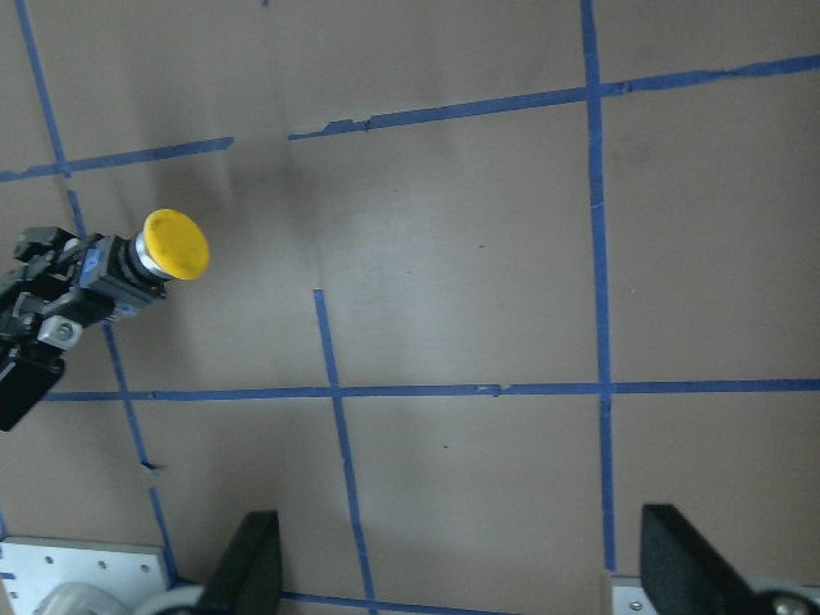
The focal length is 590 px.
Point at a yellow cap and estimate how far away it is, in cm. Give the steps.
Position in the image: (174, 240)
Edges: (149, 217), (202, 270)
Apparent size = √((202 - 149)² + (270 - 217)²) = 75 px
Physical size ≈ 4.4 cm
Depth = focal length · physical size / apparent size = 590 · 4.4 / 75 = 34.6 cm
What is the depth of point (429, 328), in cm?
52.8
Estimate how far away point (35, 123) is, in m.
0.560
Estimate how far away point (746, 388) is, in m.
0.481
